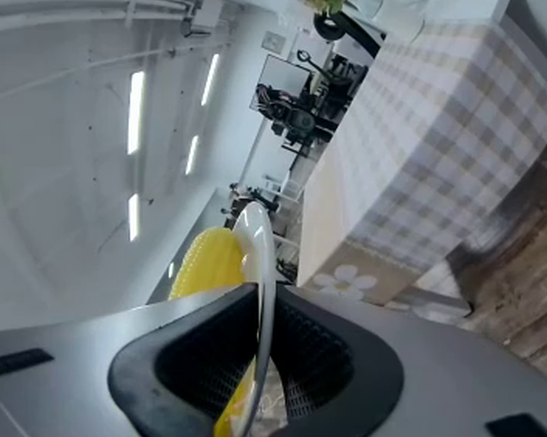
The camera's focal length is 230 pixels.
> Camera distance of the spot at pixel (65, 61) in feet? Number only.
5.5
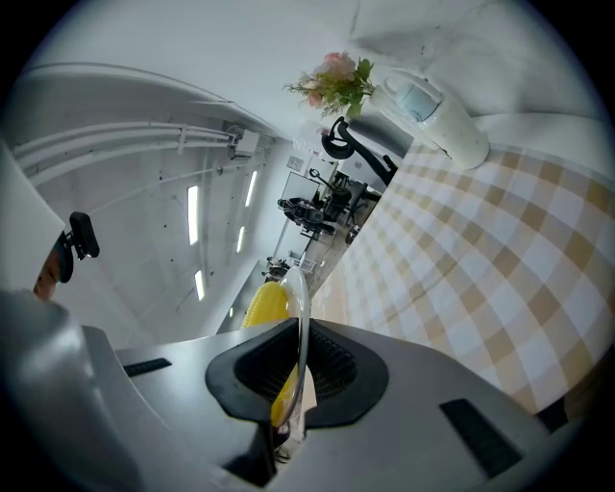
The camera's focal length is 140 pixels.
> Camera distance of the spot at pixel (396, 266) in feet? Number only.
1.0
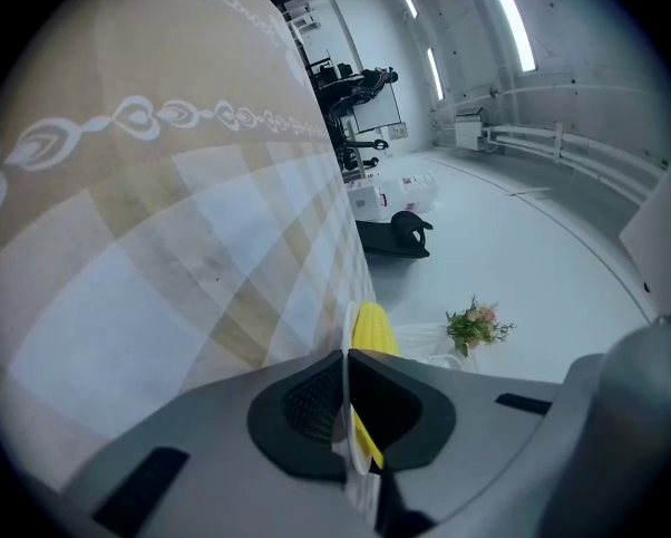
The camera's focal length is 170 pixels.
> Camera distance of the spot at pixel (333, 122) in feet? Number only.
5.4
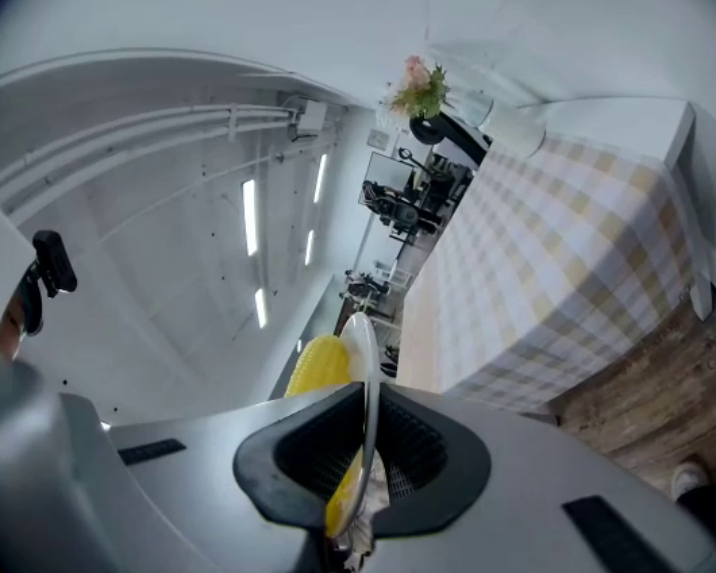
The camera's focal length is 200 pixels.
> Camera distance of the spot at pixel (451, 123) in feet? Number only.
2.2
